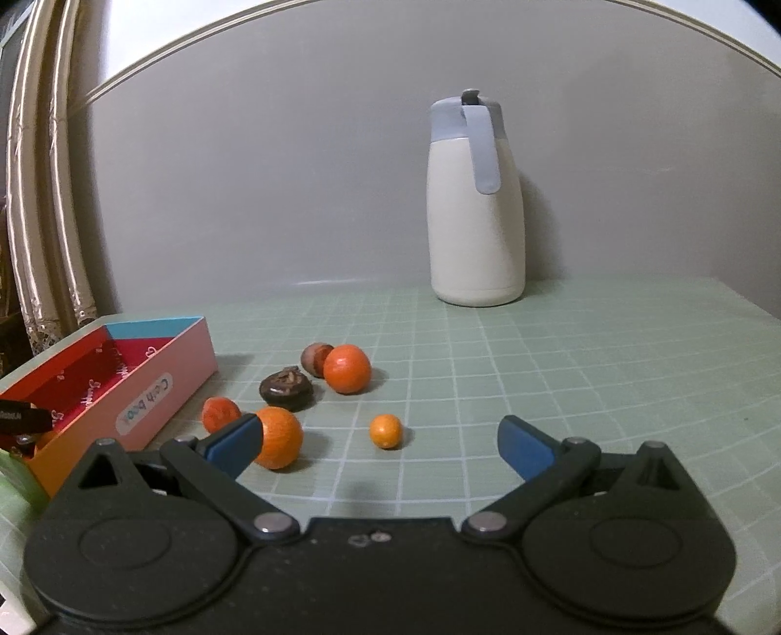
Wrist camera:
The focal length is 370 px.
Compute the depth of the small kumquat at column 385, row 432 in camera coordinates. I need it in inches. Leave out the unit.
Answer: 8
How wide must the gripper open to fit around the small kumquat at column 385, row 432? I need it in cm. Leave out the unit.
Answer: 2
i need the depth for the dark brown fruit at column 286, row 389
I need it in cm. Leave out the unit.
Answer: 27
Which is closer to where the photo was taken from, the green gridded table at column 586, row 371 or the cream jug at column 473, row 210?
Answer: green gridded table
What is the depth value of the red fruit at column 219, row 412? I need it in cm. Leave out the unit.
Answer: 24
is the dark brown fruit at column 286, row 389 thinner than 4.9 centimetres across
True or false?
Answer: True
